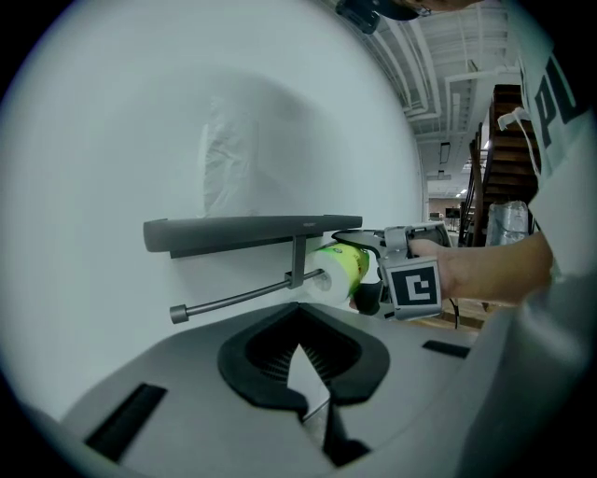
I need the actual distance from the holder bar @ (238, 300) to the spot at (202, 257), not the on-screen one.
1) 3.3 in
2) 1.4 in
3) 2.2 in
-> 1)
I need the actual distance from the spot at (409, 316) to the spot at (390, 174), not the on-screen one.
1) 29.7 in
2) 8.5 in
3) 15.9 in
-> 1)
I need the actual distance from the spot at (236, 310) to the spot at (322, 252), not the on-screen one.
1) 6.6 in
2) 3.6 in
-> 1)
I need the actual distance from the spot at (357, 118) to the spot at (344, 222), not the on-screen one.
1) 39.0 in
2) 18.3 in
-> 2)
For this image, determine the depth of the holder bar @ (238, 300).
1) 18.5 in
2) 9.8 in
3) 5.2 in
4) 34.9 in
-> 3)
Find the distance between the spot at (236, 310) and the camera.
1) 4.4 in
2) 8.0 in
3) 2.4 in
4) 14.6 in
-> 2)
